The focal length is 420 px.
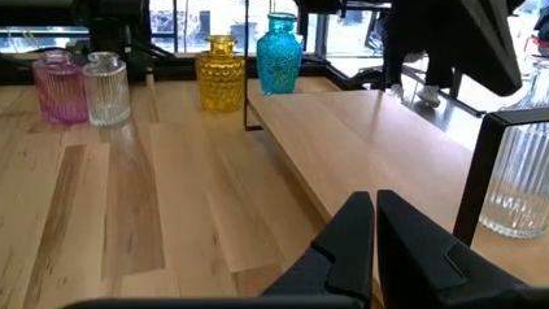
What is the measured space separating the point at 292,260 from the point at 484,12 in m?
0.231

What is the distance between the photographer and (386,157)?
41.2cm

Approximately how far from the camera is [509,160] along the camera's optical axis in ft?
0.930

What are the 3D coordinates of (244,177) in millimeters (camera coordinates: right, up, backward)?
(-30, -24, -461)

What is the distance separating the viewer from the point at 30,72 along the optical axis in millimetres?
678

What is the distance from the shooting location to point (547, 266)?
0.270 meters

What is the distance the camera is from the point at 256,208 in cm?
40.9

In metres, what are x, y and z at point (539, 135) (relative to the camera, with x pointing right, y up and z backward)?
(0.180, 0.012, -0.264)

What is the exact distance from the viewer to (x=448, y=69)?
8.88 inches

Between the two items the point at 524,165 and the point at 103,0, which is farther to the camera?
the point at 103,0

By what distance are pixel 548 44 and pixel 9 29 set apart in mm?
4842

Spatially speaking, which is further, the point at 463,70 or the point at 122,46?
the point at 122,46

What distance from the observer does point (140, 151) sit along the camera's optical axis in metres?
0.504

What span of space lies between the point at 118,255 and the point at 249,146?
8.57 inches

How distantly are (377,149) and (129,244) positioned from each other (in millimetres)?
243

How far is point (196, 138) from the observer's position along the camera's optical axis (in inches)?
21.32

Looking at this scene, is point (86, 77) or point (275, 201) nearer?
point (275, 201)

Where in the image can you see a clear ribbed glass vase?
(530, 149)
